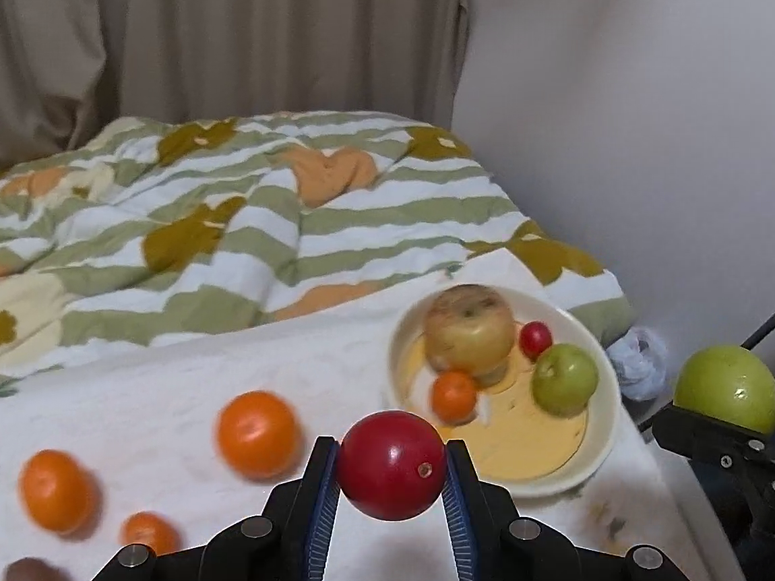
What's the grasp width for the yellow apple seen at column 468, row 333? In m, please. 0.070
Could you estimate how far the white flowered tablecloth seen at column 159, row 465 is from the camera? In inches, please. 10.1
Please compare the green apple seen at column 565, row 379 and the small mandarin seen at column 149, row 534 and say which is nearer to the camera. small mandarin
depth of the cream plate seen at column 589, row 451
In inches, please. 11.2
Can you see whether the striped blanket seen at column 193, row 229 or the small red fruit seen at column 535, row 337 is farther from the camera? striped blanket
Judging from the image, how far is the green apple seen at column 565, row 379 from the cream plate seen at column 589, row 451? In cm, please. 6.0
